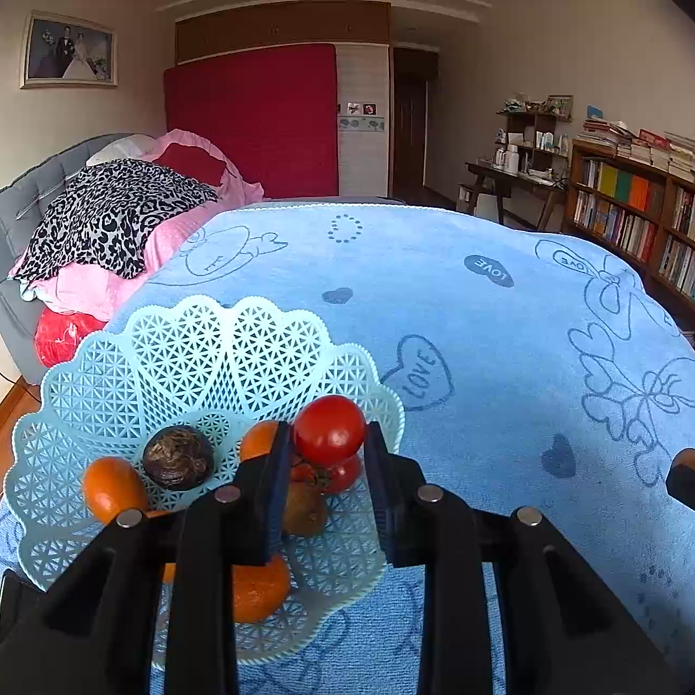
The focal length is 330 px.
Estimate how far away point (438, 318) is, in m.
0.297
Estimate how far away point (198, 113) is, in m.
2.565
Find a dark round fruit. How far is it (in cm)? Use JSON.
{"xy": [179, 454], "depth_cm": 15.7}
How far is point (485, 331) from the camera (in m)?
0.283
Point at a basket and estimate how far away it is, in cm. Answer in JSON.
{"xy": [206, 365], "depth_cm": 21.9}
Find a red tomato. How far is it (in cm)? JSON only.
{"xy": [330, 425], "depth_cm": 11.1}
